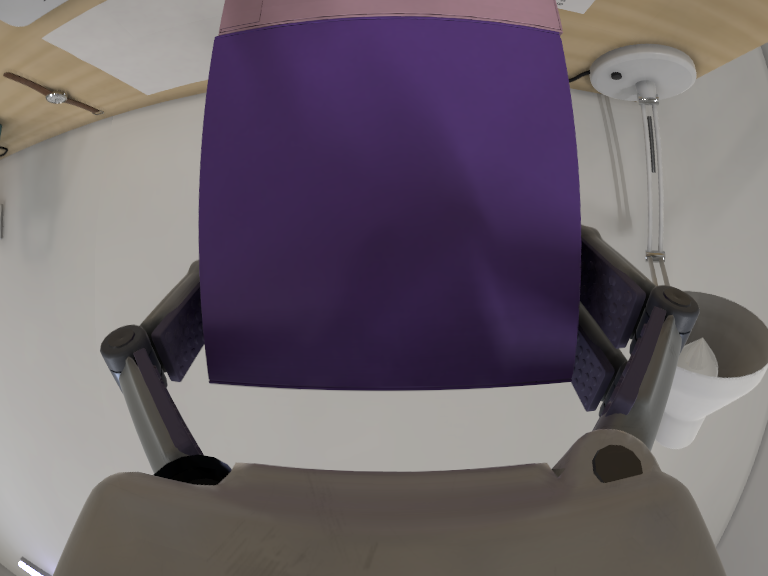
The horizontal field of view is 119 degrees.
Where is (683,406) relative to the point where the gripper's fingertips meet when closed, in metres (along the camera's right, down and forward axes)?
(0.233, 0.097, 0.081)

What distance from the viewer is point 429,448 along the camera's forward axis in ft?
1.819

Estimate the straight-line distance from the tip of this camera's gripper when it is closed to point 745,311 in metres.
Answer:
0.340

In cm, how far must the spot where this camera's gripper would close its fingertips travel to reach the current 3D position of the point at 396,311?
4.3

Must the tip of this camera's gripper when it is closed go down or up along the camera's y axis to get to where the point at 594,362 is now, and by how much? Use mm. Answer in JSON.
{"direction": "down", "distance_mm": 26}

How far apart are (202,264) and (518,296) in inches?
3.20

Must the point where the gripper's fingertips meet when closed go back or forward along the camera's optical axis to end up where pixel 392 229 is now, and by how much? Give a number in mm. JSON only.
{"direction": "back", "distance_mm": 44}

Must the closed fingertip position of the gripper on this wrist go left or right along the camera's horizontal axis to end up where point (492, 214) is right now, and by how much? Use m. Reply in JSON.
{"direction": "right", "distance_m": 0.024}

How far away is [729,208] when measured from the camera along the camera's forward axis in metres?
0.500

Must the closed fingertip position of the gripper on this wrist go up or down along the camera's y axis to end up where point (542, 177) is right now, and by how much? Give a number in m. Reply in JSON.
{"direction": "up", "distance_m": 0.024}

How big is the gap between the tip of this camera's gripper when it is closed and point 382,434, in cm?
48.4

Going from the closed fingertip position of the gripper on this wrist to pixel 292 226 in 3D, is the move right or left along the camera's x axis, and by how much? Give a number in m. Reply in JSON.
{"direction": "left", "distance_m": 0.025}

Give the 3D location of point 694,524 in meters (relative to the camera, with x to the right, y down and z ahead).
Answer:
(0.036, 0.028, 0.026)

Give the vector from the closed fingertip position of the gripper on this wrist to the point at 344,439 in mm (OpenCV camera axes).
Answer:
(-66, 247, 425)

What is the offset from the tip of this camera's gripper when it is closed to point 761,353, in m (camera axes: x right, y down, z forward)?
(0.317, 0.059, 0.060)

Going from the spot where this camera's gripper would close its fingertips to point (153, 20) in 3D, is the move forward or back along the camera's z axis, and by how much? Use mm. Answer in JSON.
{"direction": "forward", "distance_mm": 148}

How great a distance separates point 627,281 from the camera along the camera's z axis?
0.271 ft

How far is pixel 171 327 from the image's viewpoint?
0.091 metres

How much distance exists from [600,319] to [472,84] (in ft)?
0.242

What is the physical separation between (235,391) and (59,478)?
0.680 meters
